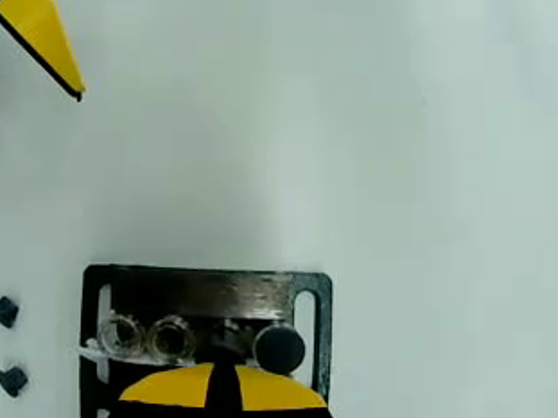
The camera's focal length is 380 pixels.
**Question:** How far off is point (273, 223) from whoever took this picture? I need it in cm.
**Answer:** 21.8 cm.

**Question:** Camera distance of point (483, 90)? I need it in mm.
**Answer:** 262 mm.

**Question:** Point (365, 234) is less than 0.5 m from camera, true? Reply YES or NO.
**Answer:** YES.

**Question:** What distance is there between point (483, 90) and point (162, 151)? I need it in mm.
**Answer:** 246 mm.

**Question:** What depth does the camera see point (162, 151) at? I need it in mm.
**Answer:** 219 mm.

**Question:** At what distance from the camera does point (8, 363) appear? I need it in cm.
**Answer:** 17.7 cm.

